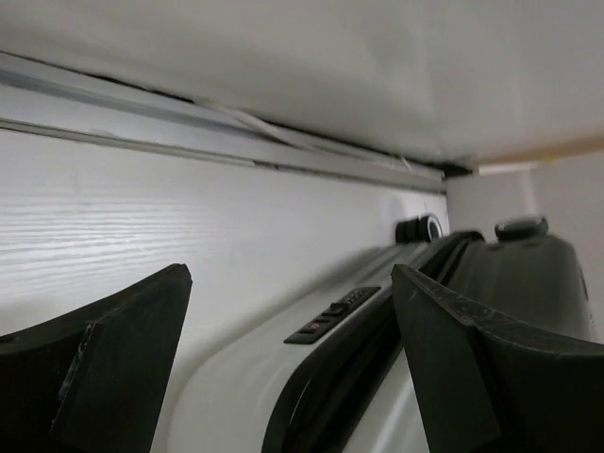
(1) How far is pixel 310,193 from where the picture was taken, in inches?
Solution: 15.5
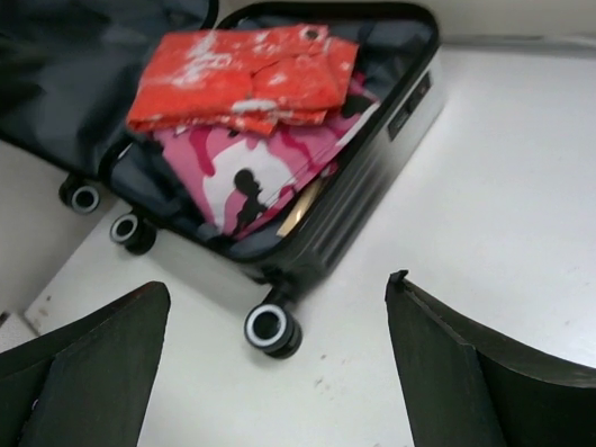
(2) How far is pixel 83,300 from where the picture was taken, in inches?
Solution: 27.9
